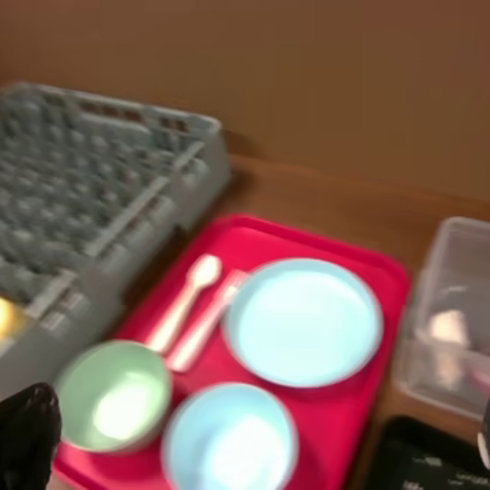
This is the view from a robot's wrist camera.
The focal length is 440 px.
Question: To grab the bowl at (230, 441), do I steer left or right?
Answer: Left!

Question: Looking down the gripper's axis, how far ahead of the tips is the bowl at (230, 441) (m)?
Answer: That'd be 0.25 meters.

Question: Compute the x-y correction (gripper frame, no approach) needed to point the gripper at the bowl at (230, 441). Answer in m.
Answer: Go 0.04 meters to the left and 0.29 meters down.

